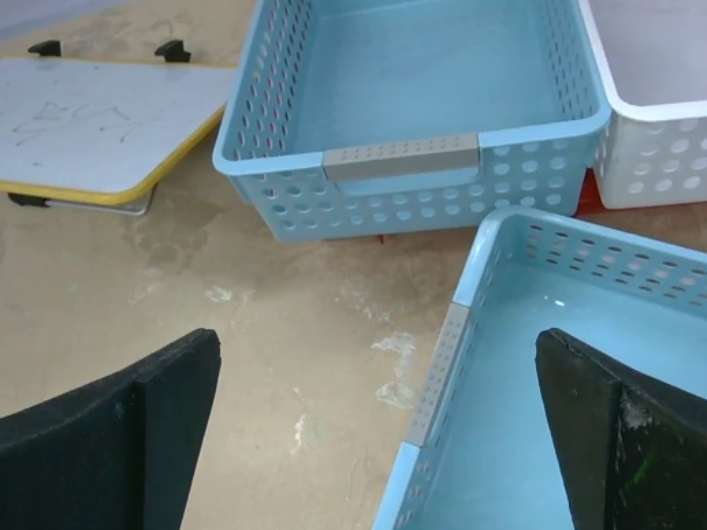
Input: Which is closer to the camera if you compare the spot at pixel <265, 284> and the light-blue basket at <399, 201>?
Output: the light-blue basket at <399, 201>
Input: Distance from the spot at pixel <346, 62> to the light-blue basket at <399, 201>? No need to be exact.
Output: 22 cm
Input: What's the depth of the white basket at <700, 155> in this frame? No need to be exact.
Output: 27 cm
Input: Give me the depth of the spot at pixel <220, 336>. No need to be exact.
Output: 45 cm
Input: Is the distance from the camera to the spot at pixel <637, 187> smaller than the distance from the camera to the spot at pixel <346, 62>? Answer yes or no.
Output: yes
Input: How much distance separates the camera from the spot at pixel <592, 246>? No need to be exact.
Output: 32 cm
